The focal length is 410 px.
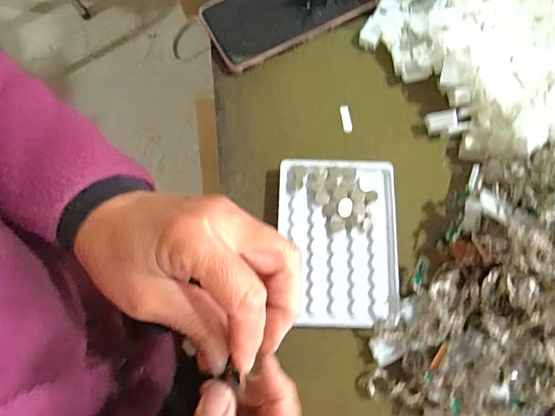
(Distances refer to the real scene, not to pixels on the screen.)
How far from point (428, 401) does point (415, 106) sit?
0.246m

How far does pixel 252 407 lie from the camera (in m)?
0.246

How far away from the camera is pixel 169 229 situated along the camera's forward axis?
8.15 inches

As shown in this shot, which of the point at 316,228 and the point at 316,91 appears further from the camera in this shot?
the point at 316,91

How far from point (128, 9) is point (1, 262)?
1246 mm

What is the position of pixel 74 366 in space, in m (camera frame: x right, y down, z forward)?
(-0.130, 0.101, 0.279)

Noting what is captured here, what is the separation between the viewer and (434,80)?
1.197 feet

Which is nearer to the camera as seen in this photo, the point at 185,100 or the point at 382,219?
the point at 382,219

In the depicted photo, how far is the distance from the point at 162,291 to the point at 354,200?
0.171m

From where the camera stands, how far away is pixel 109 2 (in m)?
1.270

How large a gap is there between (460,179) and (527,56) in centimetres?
11.6

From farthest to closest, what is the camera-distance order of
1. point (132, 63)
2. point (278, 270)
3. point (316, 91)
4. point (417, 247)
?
point (132, 63), point (316, 91), point (417, 247), point (278, 270)

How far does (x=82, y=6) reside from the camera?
1.281m

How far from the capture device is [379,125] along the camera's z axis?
369 mm

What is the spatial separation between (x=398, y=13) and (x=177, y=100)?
981 millimetres

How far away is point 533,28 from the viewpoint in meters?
0.326

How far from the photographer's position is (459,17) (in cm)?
34.0

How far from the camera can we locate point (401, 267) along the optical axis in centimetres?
33.6

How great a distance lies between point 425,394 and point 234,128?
0.266 meters

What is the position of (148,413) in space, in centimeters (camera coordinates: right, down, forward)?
(-11.2, 17.9, 37.8)

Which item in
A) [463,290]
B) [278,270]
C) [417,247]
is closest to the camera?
[278,270]

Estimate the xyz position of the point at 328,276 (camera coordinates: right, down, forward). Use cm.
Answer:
(4.1, 5.3, 32.5)

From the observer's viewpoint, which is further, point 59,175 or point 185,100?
point 185,100
